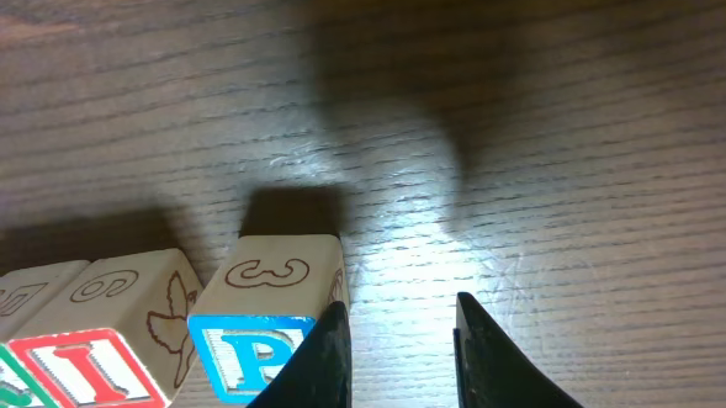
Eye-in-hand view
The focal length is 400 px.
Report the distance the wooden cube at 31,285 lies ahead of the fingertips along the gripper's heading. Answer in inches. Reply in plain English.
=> The wooden cube at 31,285: 0.7 inches.
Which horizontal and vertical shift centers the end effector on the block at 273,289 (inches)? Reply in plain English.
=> Just 1.1 inches left and 0.4 inches up.
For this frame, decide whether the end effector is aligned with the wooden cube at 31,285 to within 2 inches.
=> no
